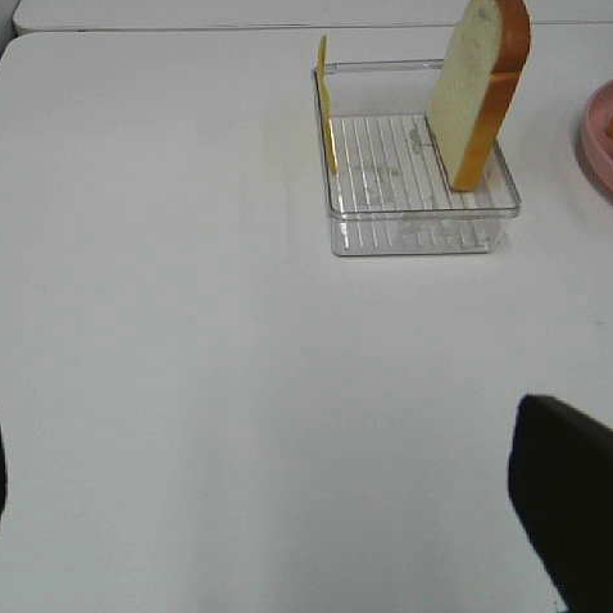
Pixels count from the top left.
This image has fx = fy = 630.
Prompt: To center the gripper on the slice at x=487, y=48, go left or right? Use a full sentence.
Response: Compared with the jaws, the slice at x=487, y=48 is off to the right.

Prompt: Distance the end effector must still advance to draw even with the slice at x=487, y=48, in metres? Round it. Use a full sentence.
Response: Ignoring sideways offset, the slice at x=487, y=48 is ahead of the fingertips along the approach axis by 0.37 metres.

